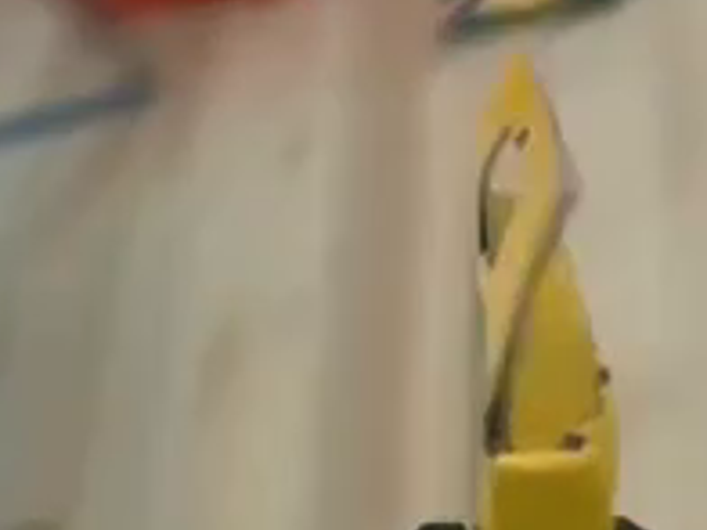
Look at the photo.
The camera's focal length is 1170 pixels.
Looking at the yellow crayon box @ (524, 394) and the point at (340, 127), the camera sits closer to the yellow crayon box @ (524, 394).
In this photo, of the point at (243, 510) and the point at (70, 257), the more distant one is the point at (70, 257).
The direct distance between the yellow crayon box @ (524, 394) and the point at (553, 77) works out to 37 cm.
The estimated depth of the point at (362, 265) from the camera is 43 cm.
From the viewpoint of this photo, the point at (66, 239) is 50 cm away.
